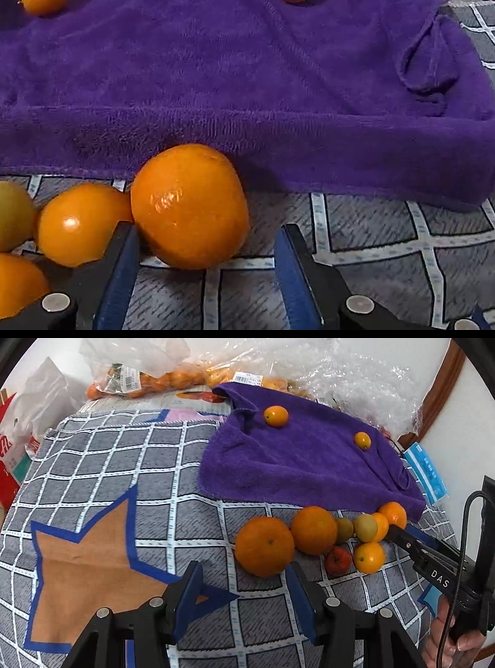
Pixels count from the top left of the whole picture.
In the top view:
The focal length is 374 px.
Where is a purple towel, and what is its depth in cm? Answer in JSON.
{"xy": [187, 65], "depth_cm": 19.9}
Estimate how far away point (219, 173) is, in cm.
11.8
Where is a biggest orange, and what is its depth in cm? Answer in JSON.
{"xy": [190, 208], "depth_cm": 11.1}
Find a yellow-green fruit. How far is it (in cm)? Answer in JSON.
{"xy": [0, 217], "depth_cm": 11.8}
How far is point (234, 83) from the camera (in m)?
0.188
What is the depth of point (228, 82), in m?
0.188
